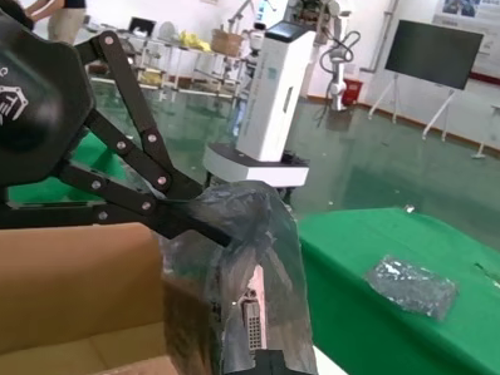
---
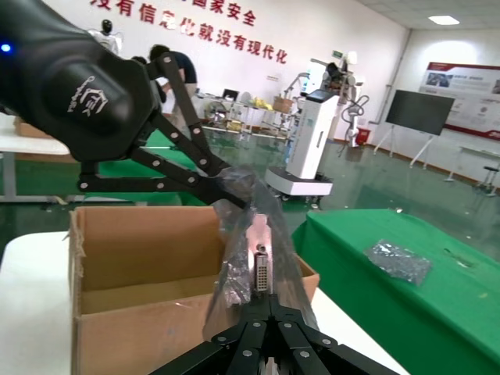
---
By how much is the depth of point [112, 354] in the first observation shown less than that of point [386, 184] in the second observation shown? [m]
4.3 metres
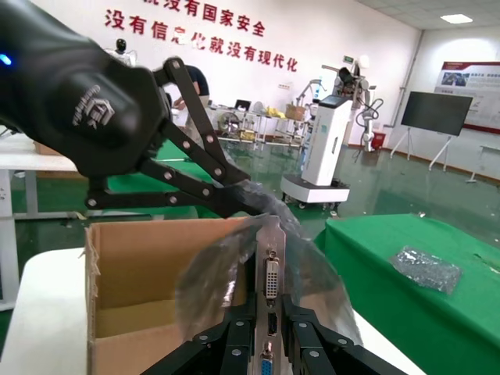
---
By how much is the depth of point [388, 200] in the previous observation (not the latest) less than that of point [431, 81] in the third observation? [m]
2.5 metres
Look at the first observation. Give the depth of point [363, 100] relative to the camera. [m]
Approximately 7.8 metres
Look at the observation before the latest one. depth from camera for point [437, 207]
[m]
Approximately 4.3 metres
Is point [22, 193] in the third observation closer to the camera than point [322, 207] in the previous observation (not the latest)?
Yes
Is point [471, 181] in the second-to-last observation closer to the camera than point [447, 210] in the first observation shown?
No
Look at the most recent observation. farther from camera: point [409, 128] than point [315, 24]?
Yes
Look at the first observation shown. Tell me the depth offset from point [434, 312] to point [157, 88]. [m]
Approximately 4.7 metres
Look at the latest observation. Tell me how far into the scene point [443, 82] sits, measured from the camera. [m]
Approximately 6.4 metres
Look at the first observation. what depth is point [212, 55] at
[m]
Approximately 5.9 metres
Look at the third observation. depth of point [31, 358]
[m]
Approximately 0.4 metres
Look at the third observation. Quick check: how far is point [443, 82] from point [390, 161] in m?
Approximately 2.0 metres
